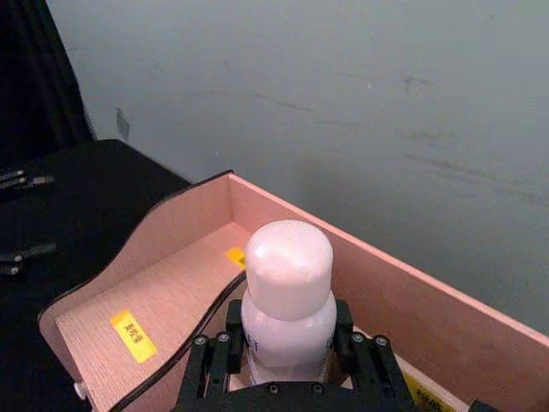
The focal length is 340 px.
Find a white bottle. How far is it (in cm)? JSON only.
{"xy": [288, 302], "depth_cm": 12.2}
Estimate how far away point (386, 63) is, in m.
0.261
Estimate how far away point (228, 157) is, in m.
0.482
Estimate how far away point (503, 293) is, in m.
0.271
